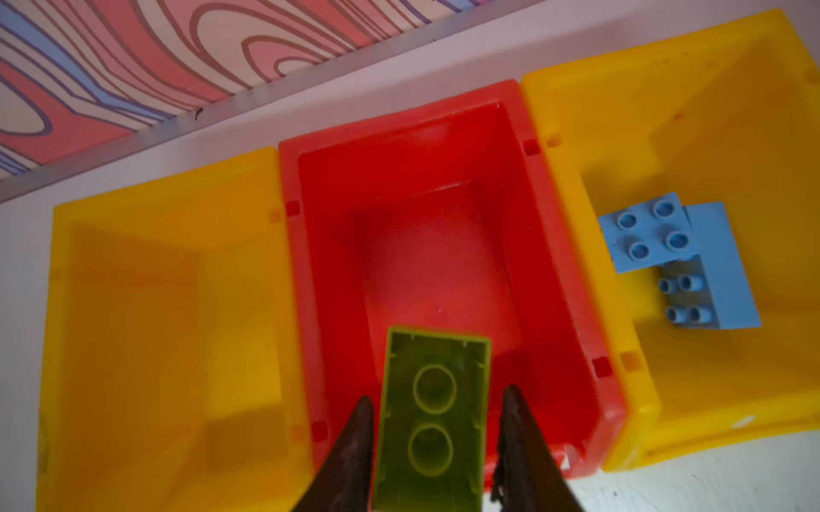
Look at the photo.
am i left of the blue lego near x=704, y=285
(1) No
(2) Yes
(2)
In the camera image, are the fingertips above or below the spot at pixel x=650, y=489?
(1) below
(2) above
(2)
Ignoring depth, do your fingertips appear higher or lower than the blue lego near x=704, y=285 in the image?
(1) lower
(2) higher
(1)
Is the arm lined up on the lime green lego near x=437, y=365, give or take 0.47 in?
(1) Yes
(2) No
(2)
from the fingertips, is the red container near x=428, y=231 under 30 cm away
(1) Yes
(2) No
(1)
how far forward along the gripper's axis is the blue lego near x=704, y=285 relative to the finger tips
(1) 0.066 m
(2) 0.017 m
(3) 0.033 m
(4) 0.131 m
(1)
